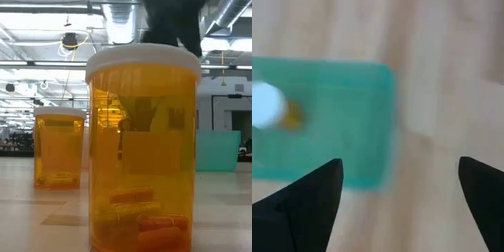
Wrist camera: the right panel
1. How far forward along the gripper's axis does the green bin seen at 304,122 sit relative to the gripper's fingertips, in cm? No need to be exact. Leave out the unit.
18
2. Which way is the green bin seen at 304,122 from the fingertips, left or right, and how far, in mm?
left 107
